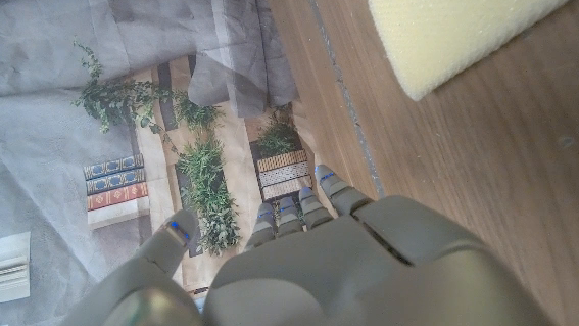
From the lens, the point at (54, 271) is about 47.6 cm away.
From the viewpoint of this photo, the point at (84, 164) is 52.2 cm away.
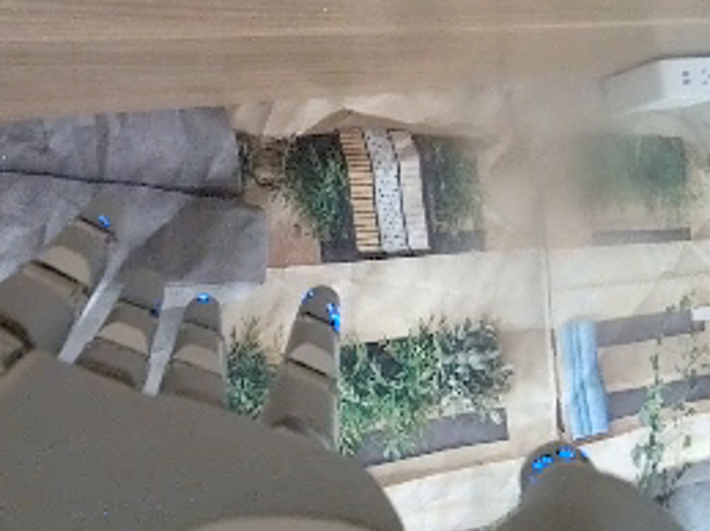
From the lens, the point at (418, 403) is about 64.2 cm away.
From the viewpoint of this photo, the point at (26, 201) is 47.2 cm away.
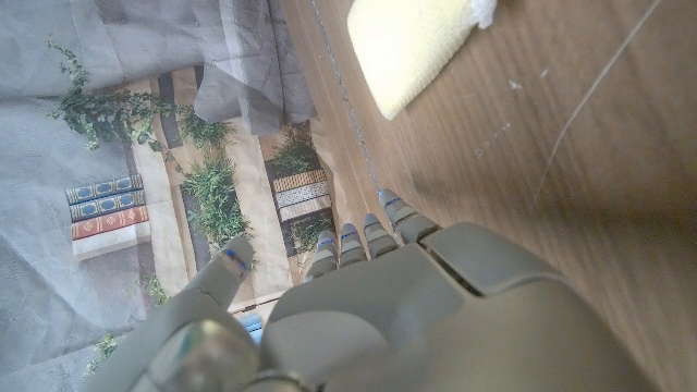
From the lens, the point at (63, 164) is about 50.2 cm away.
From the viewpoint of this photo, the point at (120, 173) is 51.0 cm away.
